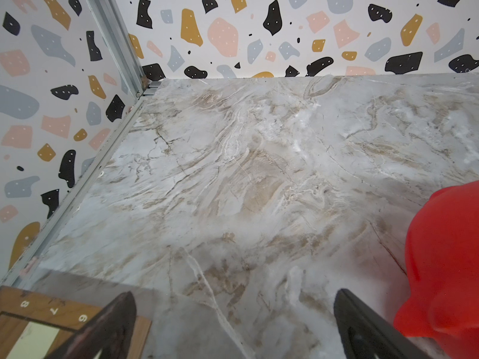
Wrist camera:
Determine the left-right offset of the wooden chessboard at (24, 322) from the fingertips. Use a full sentence.
The lateral offset of the wooden chessboard from the gripper fingertips is 150 millimeters left.
Moving forward 11 millimeters along where it's aimed, does the hand stay short of the wooden chessboard? Write 1 for yes and 0 for no.
1
How far must the fingertips go to be at the red piggy bank? Use a full sentence.
The Euclidean distance from the gripper fingertips to the red piggy bank is 123 millimeters.
Find how much the wooden chessboard is above or below the end effector axis, per the wrist camera. Use a full sentence.
To bring the jaws onto the wooden chessboard vertically in the wrist view, the gripper should travel 57 millimeters down.
